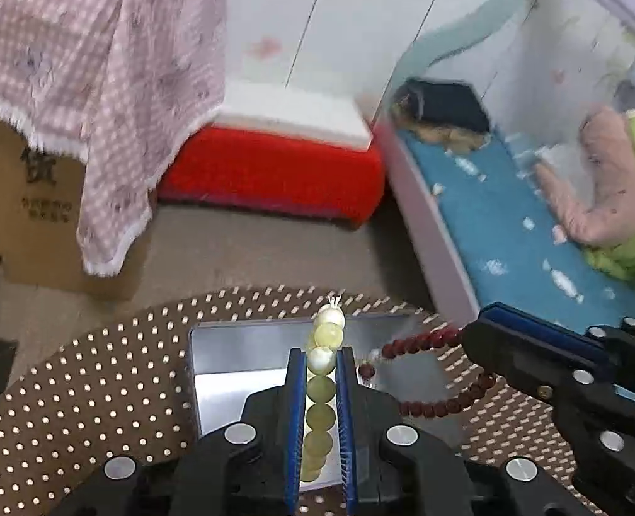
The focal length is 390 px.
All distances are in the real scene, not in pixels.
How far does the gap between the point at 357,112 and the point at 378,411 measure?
143.5 centimetres

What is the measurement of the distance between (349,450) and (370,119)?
5.252 ft

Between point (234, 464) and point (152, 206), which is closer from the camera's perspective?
point (234, 464)

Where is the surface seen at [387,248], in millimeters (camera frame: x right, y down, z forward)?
(277, -37, 1522)

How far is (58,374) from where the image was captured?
211mm

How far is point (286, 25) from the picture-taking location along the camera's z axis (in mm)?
1214

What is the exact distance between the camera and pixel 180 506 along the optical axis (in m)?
0.06

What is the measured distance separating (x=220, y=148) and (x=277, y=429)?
3.865 ft

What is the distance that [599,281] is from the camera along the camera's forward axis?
1.07m

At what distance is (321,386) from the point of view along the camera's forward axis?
118mm

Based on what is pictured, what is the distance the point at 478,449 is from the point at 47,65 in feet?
2.66

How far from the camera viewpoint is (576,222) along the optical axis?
1153mm

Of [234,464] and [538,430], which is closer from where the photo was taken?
[234,464]

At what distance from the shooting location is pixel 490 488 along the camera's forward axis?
0.06 metres

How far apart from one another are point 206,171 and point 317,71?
0.58 m

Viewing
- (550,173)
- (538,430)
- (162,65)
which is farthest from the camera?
(550,173)

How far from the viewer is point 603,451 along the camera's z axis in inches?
2.80

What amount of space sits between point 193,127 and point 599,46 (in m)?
1.77

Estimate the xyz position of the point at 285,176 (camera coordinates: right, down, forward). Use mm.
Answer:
(-108, -270, 1278)

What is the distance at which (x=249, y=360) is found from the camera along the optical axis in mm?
239

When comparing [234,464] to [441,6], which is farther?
[441,6]

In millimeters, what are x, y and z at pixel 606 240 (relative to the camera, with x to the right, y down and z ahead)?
(993, -62, 1071)

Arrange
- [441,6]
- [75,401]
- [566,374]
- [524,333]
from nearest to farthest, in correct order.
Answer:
[566,374] → [524,333] → [75,401] → [441,6]
